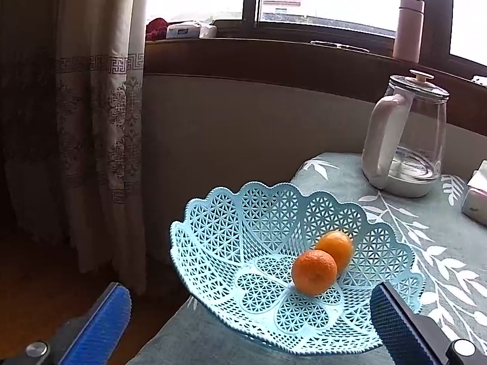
1. If the robot picked up the kettle and carried it over to the orange @ [314, 270], would it move up or down in the image?
a) up
b) down
b)
2. To reach the kettle, which way would the lacy plastic basket @ [235, 248] need to slide across the image, right or left?
a) right
b) left
a)
3. Given that the orange @ [314, 270] won't move, must the kettle go left or right to reach it?
a) left
b) right
a)
4. Check this for me: is the orange @ [314, 270] wider than 9.5 cm?
a) No
b) Yes
a)
5. To put the kettle at the lacy plastic basket @ [235, 248], which way in the frame must it move? Pick up or down.
a) down
b) up
a)
6. The kettle is the goal; which way does the orange @ [314, 270] move relative to the camera: farther or closer?
a) farther
b) closer
a)
7. Which way does the kettle need to move relative to the camera to reach the lacy plastic basket @ [235, 248], farther or closer?
a) closer
b) farther
a)
